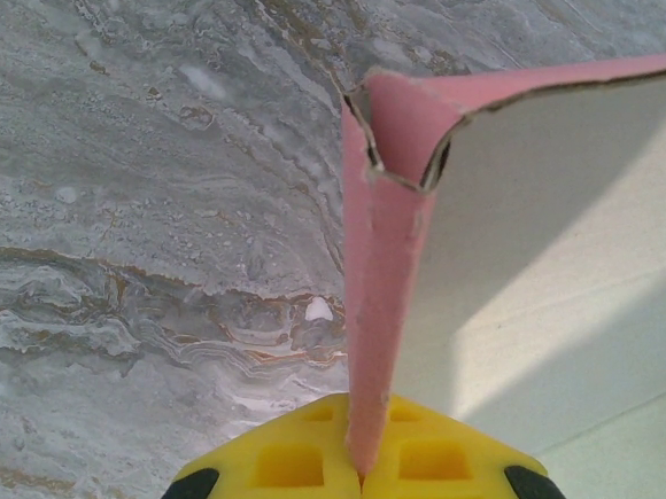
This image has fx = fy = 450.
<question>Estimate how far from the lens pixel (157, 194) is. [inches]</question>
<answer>Around 11.7in.</answer>
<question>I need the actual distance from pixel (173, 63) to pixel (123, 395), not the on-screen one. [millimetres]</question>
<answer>218mm</answer>
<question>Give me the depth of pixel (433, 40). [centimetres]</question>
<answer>Somewhere near 38.8cm.</answer>
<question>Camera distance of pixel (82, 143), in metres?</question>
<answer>Somewhere near 0.282m.</answer>
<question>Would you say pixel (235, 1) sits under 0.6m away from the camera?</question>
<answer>Yes.</answer>
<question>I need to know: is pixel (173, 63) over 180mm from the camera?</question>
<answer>Yes.</answer>
